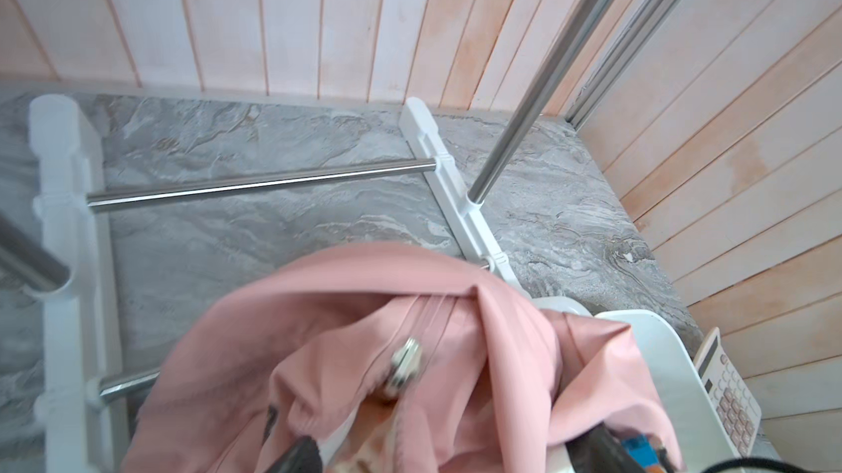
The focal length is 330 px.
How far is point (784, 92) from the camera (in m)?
0.49
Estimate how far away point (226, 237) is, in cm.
34.3
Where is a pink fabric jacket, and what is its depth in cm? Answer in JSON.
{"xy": [516, 398], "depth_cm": 14.2}
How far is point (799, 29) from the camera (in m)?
0.47
